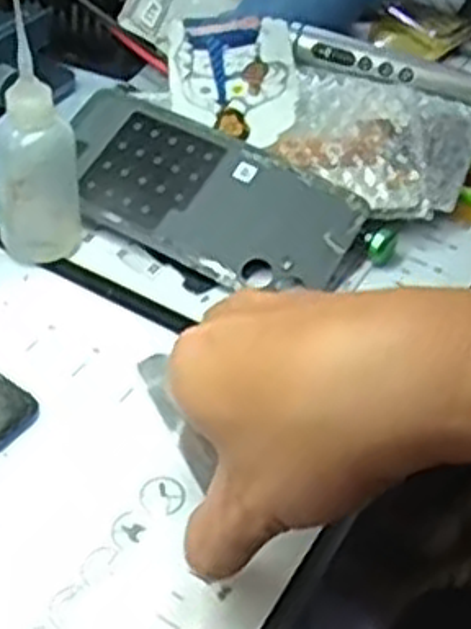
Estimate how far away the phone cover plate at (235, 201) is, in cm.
49.7
